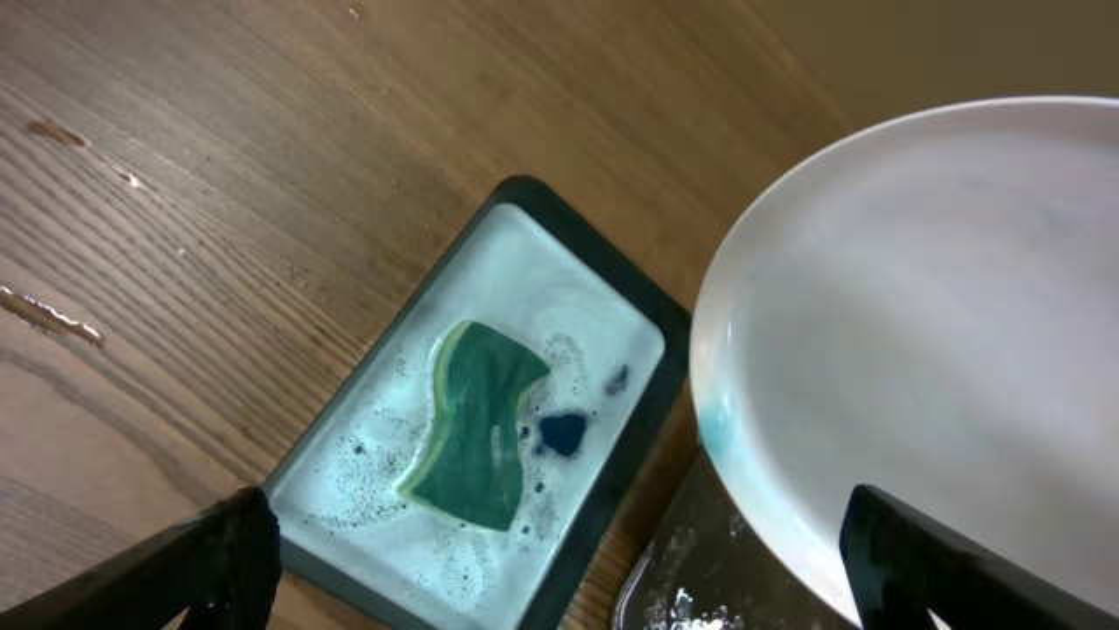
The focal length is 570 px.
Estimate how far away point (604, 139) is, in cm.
46.0
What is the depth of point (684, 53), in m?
0.517
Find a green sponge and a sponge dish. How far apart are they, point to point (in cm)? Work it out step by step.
Green sponge: at (472, 420), depth ≈ 36.0 cm
Sponge dish: at (350, 473), depth ≈ 33.0 cm
Gap in the image plane ≈ 7.2 cm
Depth gap = 36.0 − 33.0 = 3.0 cm
Total distance = √(gap in the image plane² + depth gap²) = √(7.2² + 3.0²) = 7.8 cm
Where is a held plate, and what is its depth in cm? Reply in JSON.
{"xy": [946, 333], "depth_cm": 18.8}
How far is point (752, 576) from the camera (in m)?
0.447
